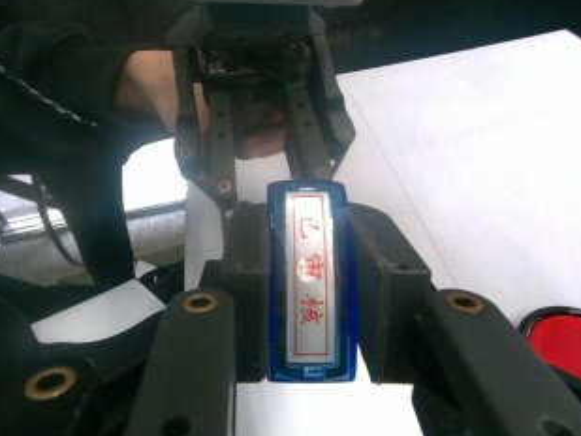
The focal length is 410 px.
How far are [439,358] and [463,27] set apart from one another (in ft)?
3.694

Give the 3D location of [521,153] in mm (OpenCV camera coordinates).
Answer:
(213, -60, 386)

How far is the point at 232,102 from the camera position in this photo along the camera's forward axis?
0.202m

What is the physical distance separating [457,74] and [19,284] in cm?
51.5

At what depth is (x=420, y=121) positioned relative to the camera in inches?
17.11

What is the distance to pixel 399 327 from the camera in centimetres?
7.8

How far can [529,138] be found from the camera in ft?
1.310

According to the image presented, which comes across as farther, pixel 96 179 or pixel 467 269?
pixel 96 179

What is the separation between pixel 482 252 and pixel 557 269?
49mm

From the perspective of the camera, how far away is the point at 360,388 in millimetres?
255

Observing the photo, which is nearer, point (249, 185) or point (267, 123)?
point (267, 123)

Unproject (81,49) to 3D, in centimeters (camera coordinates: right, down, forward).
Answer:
(-14.6, -11.8, 27.6)

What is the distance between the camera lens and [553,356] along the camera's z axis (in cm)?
24.6

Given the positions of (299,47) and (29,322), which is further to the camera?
(29,322)

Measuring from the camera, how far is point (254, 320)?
77mm

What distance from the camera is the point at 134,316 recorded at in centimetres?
35.3

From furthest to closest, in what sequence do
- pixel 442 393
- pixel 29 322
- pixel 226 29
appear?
1. pixel 29 322
2. pixel 226 29
3. pixel 442 393

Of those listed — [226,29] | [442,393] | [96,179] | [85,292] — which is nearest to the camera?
[442,393]

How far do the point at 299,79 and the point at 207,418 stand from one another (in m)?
0.176

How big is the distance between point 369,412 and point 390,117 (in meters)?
0.307

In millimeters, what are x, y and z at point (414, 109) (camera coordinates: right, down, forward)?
(134, -117, 449)

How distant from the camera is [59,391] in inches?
2.21

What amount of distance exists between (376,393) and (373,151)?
0.237 metres
